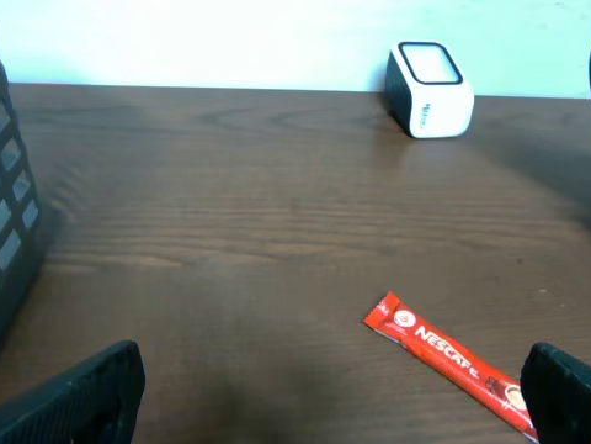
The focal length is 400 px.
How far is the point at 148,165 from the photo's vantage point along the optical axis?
42.5 centimetres

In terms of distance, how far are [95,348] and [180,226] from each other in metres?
0.12

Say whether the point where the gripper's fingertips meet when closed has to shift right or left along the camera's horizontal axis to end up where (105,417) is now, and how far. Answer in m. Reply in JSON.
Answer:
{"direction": "left", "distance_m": 0.048}

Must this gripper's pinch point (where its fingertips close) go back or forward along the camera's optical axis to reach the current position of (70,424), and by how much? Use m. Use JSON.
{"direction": "back", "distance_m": 0.017}

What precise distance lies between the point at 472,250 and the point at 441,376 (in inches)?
5.35

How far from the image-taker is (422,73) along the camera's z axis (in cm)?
48.7

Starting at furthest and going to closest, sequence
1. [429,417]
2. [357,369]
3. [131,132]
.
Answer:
[131,132]
[357,369]
[429,417]

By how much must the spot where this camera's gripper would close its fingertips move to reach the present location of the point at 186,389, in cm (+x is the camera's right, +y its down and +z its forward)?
(-7.2, 6.6, 15.1)

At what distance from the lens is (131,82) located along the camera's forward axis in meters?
0.58

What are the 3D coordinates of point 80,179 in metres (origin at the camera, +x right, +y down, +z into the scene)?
(-0.205, -0.041, 0.401)

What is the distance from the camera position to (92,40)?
54.2 centimetres

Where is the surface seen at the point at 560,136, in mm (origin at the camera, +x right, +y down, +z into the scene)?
(380, -123, 539)

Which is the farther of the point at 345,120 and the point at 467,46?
the point at 467,46

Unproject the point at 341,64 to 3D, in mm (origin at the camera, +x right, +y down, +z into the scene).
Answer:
(69, -232, 586)

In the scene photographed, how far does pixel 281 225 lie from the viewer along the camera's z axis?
0.36 m

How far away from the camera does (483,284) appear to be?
31.8cm

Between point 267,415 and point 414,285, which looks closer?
point 267,415

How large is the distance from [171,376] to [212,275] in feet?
0.28

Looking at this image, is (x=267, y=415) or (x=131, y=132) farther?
(x=131, y=132)

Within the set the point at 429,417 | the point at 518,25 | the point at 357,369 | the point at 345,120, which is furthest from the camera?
the point at 518,25

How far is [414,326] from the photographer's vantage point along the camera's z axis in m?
0.27

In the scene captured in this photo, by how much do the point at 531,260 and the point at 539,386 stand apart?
0.30m

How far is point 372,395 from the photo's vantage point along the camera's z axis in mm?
245

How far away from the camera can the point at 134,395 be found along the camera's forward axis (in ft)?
0.33

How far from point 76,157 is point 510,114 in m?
0.58

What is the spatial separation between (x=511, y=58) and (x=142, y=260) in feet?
2.00

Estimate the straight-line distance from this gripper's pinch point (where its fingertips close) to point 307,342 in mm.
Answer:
184
